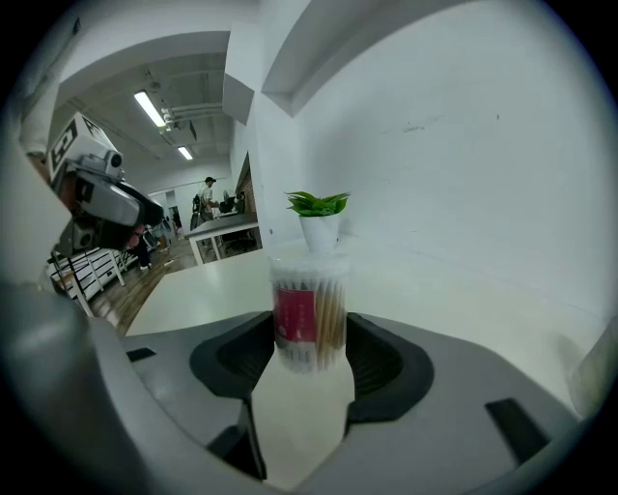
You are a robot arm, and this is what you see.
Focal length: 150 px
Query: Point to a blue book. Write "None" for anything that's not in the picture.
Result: None
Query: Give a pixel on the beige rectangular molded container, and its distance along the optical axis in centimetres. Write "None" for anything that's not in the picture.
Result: None
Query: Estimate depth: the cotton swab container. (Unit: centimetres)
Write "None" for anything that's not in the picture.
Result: Along the camera's viewing axis, the cotton swab container is 7.5 cm out.
